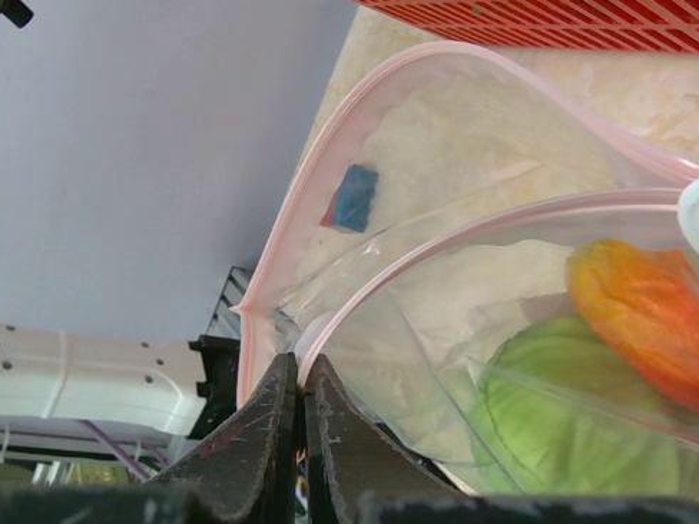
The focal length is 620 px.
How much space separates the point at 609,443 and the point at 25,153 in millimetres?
662

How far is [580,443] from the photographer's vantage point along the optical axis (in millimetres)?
234

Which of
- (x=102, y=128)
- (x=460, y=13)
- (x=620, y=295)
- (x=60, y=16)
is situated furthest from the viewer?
(x=102, y=128)

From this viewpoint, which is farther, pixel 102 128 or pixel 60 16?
pixel 102 128

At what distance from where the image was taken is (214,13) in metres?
0.721

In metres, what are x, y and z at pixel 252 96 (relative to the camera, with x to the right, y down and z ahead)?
(-0.123, -0.207, 0.778)

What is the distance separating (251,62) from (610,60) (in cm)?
45.2

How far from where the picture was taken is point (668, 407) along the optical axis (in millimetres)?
222

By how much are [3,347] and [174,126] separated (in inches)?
15.45

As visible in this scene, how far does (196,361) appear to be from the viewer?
1.670 ft

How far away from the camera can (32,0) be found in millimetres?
626

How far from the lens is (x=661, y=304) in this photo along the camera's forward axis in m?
0.210

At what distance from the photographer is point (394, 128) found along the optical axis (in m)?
0.628

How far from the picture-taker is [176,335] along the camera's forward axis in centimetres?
84.3

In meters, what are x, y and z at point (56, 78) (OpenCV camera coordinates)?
(-0.320, -0.201, 0.662)

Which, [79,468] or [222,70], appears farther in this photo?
[79,468]

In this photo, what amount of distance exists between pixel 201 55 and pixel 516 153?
41.9cm

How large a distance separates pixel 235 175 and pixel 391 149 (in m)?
0.260

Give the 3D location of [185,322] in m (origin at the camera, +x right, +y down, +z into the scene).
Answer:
(-0.227, 0.084, 0.842)

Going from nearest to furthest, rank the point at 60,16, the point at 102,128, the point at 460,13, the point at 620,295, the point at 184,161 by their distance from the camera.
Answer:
the point at 620,295, the point at 460,13, the point at 60,16, the point at 102,128, the point at 184,161

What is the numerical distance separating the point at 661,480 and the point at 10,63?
2.256ft

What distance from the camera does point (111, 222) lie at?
2.446ft

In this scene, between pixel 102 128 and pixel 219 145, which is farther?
pixel 219 145
